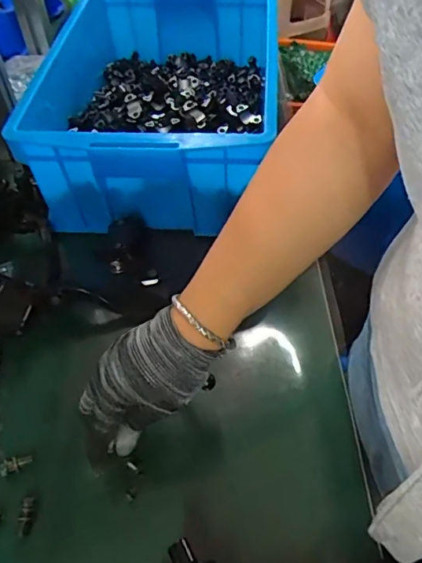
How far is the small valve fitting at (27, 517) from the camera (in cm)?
41.8
